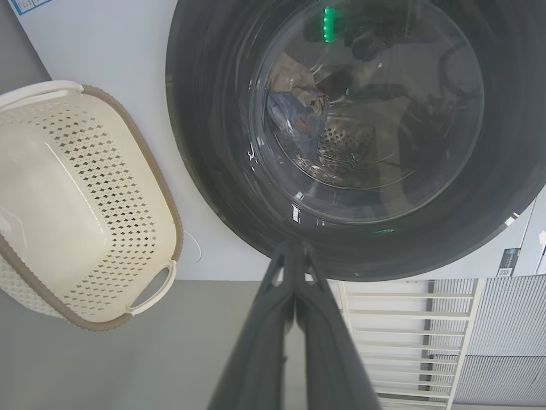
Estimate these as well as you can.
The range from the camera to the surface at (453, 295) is 1267 millimeters.
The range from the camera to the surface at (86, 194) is 478 millimeters.
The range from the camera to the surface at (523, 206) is 294 millimeters.
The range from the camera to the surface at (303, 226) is 421 millimeters.
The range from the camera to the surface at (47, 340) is 415 millimeters.
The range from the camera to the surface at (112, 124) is 398 millimeters.
